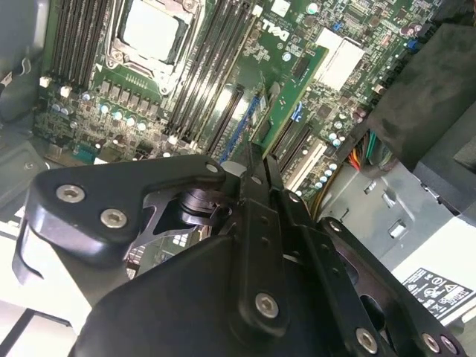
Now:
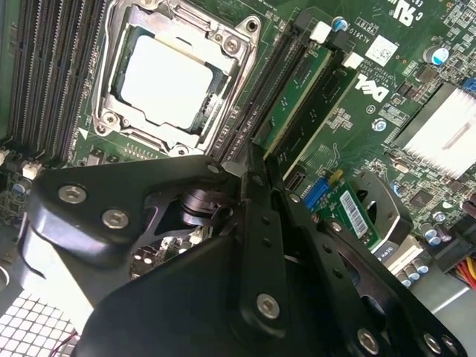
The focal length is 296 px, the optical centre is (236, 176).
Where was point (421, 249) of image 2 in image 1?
[325, 146]
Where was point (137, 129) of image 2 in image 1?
[133, 62]
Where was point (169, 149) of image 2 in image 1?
[154, 76]
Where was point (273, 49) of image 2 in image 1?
[214, 7]
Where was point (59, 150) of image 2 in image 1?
[83, 79]
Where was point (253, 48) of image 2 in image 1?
[203, 6]
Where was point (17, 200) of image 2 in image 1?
[53, 120]
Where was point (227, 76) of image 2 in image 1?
[187, 25]
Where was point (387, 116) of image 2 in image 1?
[291, 50]
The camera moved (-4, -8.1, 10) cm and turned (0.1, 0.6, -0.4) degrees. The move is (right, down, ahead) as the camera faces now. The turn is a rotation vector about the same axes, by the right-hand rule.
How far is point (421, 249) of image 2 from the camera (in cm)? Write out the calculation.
In image 1: (325, 146)
Lens distortion: small
With the camera's turn undone = (325, 146) rotated by (-0.1, -0.6, 0.4) degrees = (322, 147)
Shift in y = 147 - 249 = -102 px
Pixels from centre = 147 - 176 = -29 px
Depth = (focal length * move down - pixels from centre * move ahead) / shift = (296 * (-8.1) - (-29) * 10) / (-102) = (-2397.6 - (-290)) / (-102) = -2107.6 / (-102) = 20.7 cm
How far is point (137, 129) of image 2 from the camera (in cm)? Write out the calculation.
In image 1: (133, 62)
Lens distortion: small
With the camera's turn undone = (133, 62) rotated by (-0.1, -0.6, 0.4) degrees = (130, 61)
Shift in y = 61 - 129 = -68 px
Pixels from centre = 61 - 176 = -115 px
Depth = (focal length * move down - pixels from centre * move ahead) / shift = (296 * (-8.1) - (-115) * 10) / (-68) = (-2397.6 - (-1150)) / (-68) = -1247.6 / (-68) = 18.3 cm
